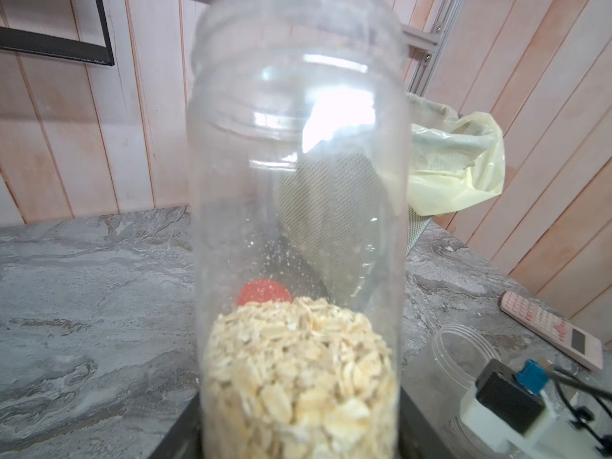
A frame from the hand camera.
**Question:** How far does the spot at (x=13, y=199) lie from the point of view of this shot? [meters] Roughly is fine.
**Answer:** The camera is 0.42 meters from the spot at (x=13, y=199).

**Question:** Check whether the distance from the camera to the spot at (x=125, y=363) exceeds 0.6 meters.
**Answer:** Nope

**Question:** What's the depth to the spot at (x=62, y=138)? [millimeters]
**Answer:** 416 millimeters.

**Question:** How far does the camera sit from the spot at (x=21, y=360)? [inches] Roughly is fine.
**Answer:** I'd say 11 inches.

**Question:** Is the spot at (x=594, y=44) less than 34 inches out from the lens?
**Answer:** Yep

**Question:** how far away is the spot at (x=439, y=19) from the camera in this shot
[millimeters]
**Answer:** Roughly 678 millimeters.

